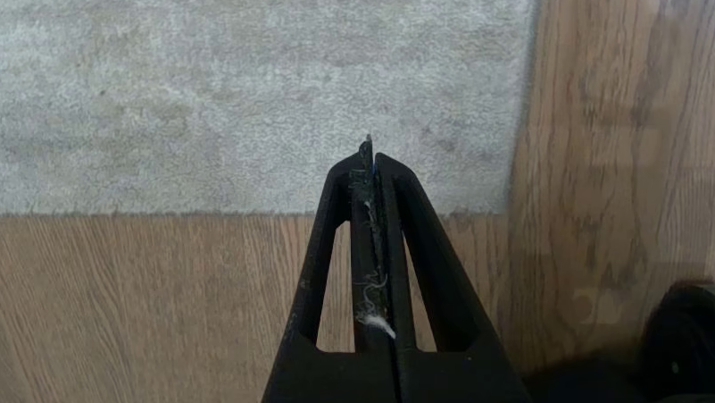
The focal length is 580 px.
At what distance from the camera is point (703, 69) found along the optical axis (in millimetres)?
478

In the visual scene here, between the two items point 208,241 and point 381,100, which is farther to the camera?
point 208,241

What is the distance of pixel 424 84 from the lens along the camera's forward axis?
465 mm

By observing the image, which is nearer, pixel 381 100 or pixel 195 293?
pixel 381 100

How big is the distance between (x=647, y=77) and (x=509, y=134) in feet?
0.384

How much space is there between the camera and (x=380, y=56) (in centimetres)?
45.6

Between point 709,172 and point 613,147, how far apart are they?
0.088m

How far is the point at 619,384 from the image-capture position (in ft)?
1.670

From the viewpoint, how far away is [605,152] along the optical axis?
50.5cm

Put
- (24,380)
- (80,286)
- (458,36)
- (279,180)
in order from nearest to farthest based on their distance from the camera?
(458,36) < (279,180) < (80,286) < (24,380)

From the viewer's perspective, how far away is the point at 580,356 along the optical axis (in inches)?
23.42

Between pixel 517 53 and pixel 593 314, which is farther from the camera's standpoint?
pixel 593 314

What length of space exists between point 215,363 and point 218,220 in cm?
16.6

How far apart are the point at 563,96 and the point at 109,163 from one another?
38.4 centimetres

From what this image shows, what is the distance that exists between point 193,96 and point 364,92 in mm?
138

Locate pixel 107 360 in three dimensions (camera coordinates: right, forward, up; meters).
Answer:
(-0.260, 0.584, -0.166)

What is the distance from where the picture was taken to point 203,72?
0.455 meters

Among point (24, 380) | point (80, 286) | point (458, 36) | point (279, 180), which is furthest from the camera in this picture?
point (24, 380)

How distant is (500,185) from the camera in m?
0.502

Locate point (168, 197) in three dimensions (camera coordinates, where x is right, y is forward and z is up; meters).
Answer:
(-0.166, 0.498, 0.003)

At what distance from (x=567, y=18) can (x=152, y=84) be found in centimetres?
33.0

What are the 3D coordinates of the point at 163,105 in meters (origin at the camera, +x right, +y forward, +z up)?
(-0.159, 0.465, 0.078)

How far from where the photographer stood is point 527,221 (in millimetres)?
530
